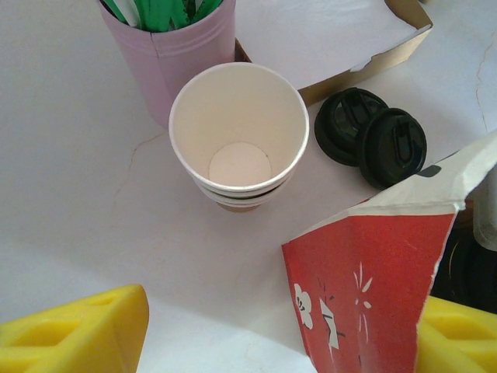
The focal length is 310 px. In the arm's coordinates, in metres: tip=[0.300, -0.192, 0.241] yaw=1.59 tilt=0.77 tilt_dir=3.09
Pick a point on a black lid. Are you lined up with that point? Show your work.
Black lid: pixel (392, 141)
Spot straight below the gripper: (239, 291)
Gap right in the image ~ 0.155 m
Gap up in the image ~ 0.144 m
Image right, in the arm's axes = (cos(yaw), sin(yaw)) = (cos(1.59), sin(1.59)) = (-0.019, 1.000)
Image up, in the arm's axes = (-sin(yaw), cos(yaw)) = (-1.000, -0.019)
Move = gap right * image right + gap up * image up = 0.155 * (-0.019, 1.000) + 0.144 * (-1.000, -0.019) = (-0.147, 0.152) m
Target = tip + move = (0.300, -0.192) + (-0.147, 0.152) = (0.153, -0.040) m
Distance to move = sqrt((-0.147)**2 + 0.152**2) = 0.211 m
Lined up (within 0.02 m)? 0.211 >= 0.02, so no
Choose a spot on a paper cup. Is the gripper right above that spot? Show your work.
Paper cup: pixel (238, 120)
Spot straight below the gripper: (239, 291)
Gap right in the image ~ -0.002 m
Gap up in the image ~ 0.138 m
Image right, in the arm's axes = (cos(yaw), sin(yaw)) = (cos(1.59), sin(1.59)) = (-0.019, 1.000)
Image up, in the arm's axes = (-sin(yaw), cos(yaw)) = (-1.000, -0.019)
Move = gap right * image right + gap up * image up = -0.002 * (-0.019, 1.000) + 0.138 * (-1.000, -0.019) = (-0.138, -0.005) m
Target = tip + move = (0.300, -0.192) + (-0.138, -0.005) = (0.162, -0.197) m
Distance to move = sqrt((-0.138)**2 + (-0.005)**2) = 0.138 m
Lined up (within 0.02 m)? 0.138 >= 0.02, so no
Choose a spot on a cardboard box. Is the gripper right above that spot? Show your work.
Cardboard box: pixel (408, 11)
Spot straight below the gripper: (239, 291)
Gap right in the image ~ 0.202 m
Gap up in the image ~ 0.317 m
Image right, in the arm's axes = (cos(yaw), sin(yaw)) = (cos(1.59), sin(1.59)) = (-0.019, 1.000)
Image up, in the arm's axes = (-sin(yaw), cos(yaw)) = (-1.000, -0.019)
Move = gap right * image right + gap up * image up = 0.202 * (-0.019, 1.000) + 0.317 * (-1.000, -0.019) = (-0.321, 0.196) m
Target = tip + move = (0.300, -0.192) + (-0.321, 0.196) = (-0.021, 0.004) m
Distance to move = sqrt((-0.321)**2 + 0.196**2) = 0.376 m
Lined up (within 0.02 m)? 0.376 >= 0.02, so no
